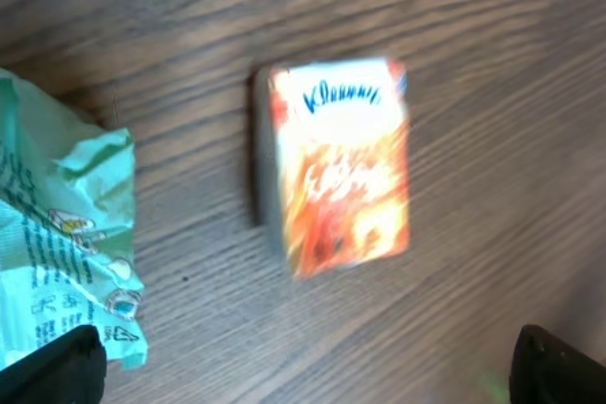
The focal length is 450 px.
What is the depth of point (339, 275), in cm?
21.6
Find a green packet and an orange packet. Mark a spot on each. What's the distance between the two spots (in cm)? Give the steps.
Green packet: at (3, 175), depth ~ 10.6 cm
Orange packet: at (330, 104), depth ~ 15.4 cm
Gap across the image ~ 8.8 cm
Depth gap = 15.4 - 10.6 = 4.8 cm
Total distance = sqrt(gap across the image**2 + depth gap**2) = sqrt(8.8**2 + 4.8**2) = 10.0 cm
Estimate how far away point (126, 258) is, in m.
0.136
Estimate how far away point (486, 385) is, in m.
0.304
